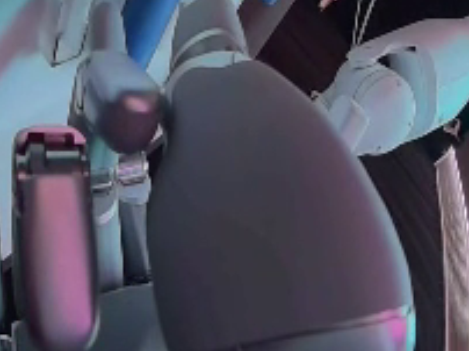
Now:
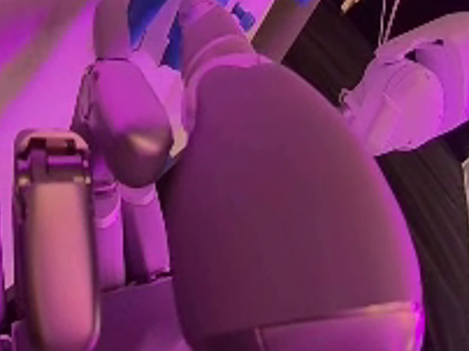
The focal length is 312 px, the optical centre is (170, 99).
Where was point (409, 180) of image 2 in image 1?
[380, 179]
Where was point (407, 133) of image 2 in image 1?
[376, 139]
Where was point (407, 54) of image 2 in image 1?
[379, 59]
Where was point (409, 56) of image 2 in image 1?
[382, 61]
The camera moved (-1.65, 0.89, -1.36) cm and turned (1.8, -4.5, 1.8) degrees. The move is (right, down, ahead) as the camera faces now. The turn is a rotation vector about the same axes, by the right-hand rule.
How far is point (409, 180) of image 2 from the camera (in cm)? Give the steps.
Match in image 1: (380, 179)
Lens distortion: too large to triangulate
Depth by eye ≈ 154.5 cm
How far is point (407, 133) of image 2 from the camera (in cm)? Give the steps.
Match in image 1: (376, 139)
Lens distortion: too large to triangulate
Depth by eye ≈ 31.2 cm
